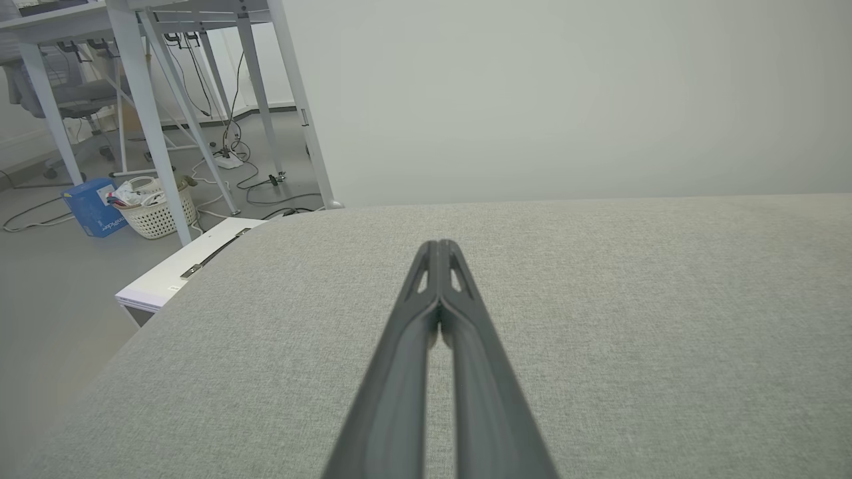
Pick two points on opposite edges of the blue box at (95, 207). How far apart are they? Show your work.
Real size ≈ 22.1 cm
Opposite edges: (84, 182), (108, 234)
Size in the image = √((108 - 84)² + (234 - 182)²) = 57 px
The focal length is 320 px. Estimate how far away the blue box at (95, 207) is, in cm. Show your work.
Depth = focal length · real size / size in the image = 320 · 22.1 / 57 = 124.1 cm
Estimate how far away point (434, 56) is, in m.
0.565
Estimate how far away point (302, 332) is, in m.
0.281
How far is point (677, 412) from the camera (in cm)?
19.4
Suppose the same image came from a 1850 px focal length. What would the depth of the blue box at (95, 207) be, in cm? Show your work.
Depth = focal length · real size / size in the image = 1850 · 22.1 / 57 = 717.3 cm
